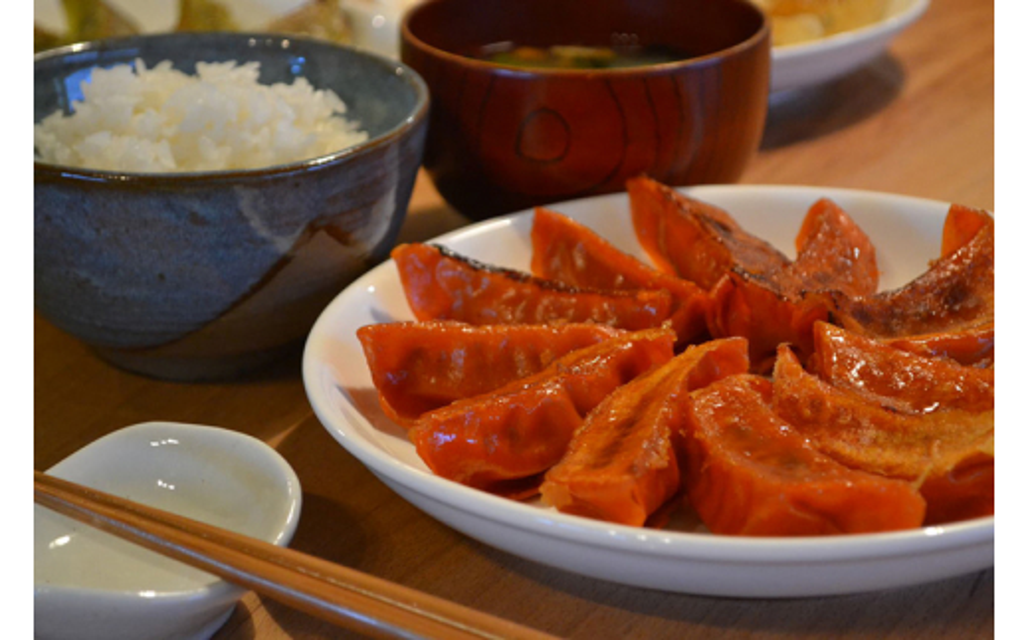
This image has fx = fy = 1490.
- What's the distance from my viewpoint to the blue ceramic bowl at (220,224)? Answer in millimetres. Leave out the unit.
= 469
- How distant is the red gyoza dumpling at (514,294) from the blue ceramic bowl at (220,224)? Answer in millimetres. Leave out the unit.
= 97
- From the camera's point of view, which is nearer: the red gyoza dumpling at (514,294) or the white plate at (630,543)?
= white plate
